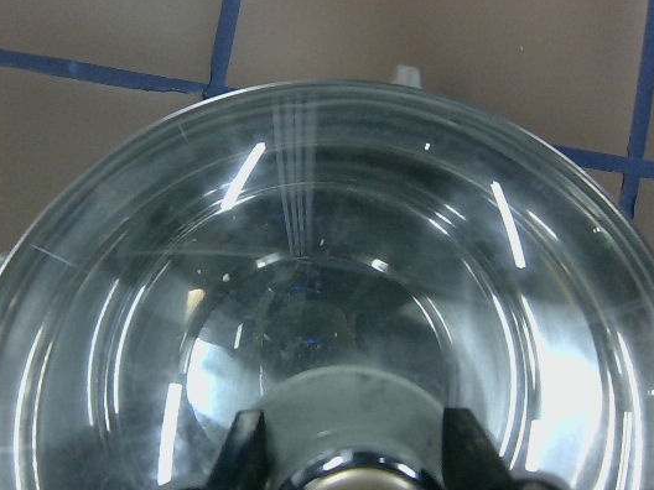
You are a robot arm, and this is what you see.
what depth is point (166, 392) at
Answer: 0.266m.
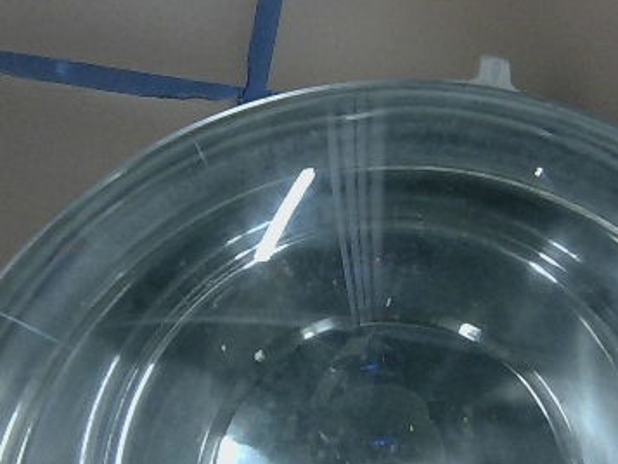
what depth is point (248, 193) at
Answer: 0.203m.
